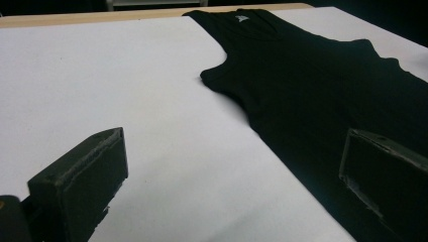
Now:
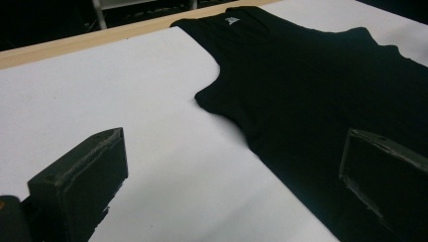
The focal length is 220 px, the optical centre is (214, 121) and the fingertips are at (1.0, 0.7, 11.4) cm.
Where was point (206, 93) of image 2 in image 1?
[211, 73]
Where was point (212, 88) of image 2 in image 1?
[218, 70]
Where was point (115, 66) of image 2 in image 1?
[125, 40]
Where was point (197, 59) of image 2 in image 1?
[205, 45]
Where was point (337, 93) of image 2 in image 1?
[338, 90]
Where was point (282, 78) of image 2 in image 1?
[286, 71]
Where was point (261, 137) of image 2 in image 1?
[263, 118]
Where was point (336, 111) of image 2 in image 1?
[337, 105]
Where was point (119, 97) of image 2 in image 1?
[126, 67]
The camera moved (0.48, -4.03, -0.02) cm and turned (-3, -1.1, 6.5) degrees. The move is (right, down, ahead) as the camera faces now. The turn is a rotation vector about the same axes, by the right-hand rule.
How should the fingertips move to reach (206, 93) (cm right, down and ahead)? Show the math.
In image 1: (211, 73)
Lens distortion: small
Without the rotation = (211, 73) rotated by (3, 1.1, -6.5) degrees = (209, 61)
Shift in y = 61 - 93 = -32 px
Pixels from centre = 61 - 121 = -60 px
Depth = (focal length * move down - pixels from centre * move ahead) / shift = (220 * (-4.03) - (-60) * (-0.02)) / (-32) = (-886.6 - 1.2) / (-32) = -887.8 / (-32) = 27.7 cm
Right of the camera = (x - centre x) * depth / focal length = (206 - 214) * 27.7 / 220 = -1.0 cm
Down from the camera = (y - centre y) * depth / focal length = (93 - 121) * 27.7 / 220 = -3.5 cm
Offset = (right, down, depth) - fingertips = (-1.0, -3.5, 27.7) - (1.0, 0.7, 11.4) = (-2.0, -4.2, 16.3) cm
If I closed now, would that point be between the fingertips? no
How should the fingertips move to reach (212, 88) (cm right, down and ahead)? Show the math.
In image 1: (218, 70)
Lens distortion: small
Without the rotation = (218, 70) rotated by (3, 1.1, -6.5) degrees = (216, 57)
Shift in y = 57 - 88 = -31 px
Pixels from centre = 57 - 121 = -64 px
Depth = (focal length * move down - pixels from centre * move ahead) / shift = (220 * (-4.03) - (-64) * (-0.02)) / (-31) = (-886.6 - 1.28) / (-31) = -887.88 / (-31) = 28.6 cm
Right of the camera = (x - centre x) * depth / focal length = (212 - 214) * 28.6 / 220 = -0.3 cm
Down from the camera = (y - centre y) * depth / focal length = (88 - 121) * 28.6 / 220 = -4.3 cm
Offset = (right, down, depth) - fingertips = (-0.3, -4.3, 28.6) - (1.0, 0.7, 11.4) = (-1.3, -5.0, 17.2) cm
If I closed now, would that point be between the fingertips? no
